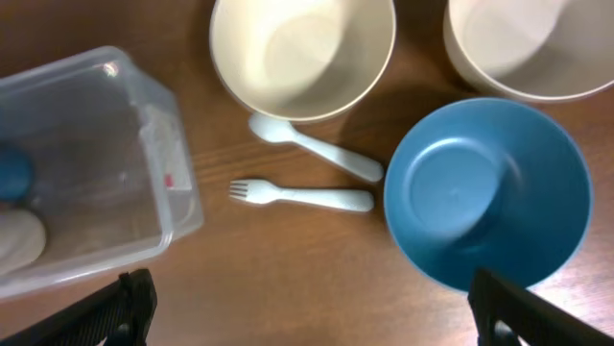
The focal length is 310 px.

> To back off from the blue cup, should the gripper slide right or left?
left
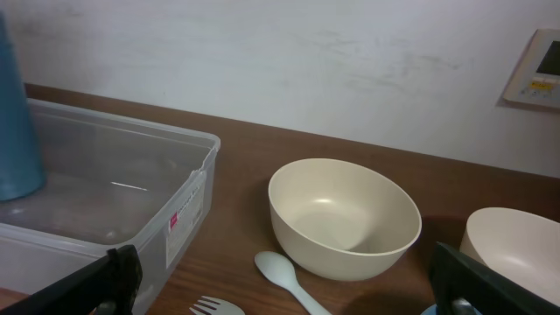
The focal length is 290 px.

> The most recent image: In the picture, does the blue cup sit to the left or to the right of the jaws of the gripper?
left
